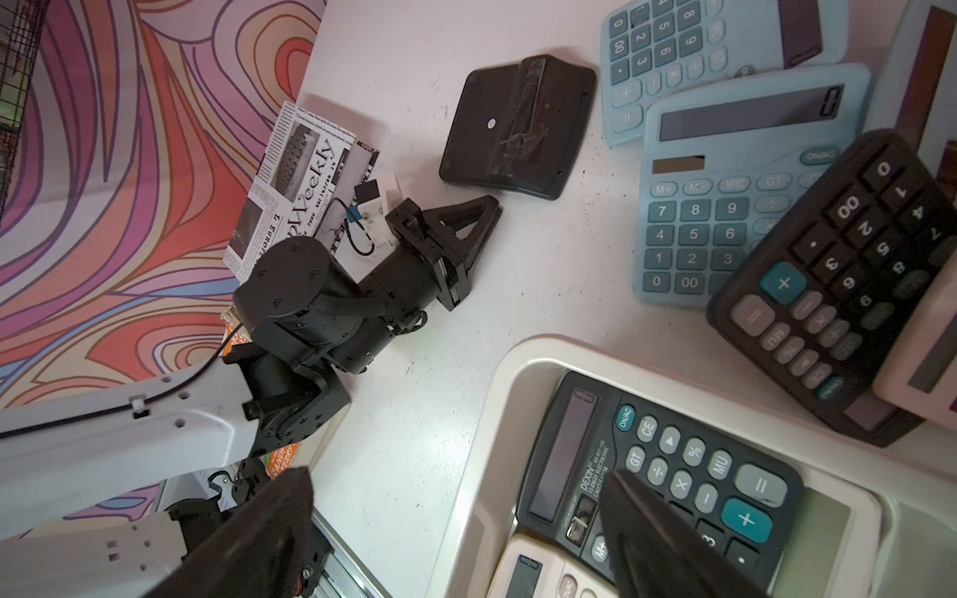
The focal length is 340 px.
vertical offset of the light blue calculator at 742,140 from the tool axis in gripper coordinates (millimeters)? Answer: Up: 76 millimeters
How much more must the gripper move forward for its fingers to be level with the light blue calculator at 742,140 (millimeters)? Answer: 199 millimeters
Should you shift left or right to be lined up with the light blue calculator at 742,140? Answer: Right
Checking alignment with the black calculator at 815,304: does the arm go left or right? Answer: Right
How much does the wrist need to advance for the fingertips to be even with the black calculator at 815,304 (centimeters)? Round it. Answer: 10 centimeters
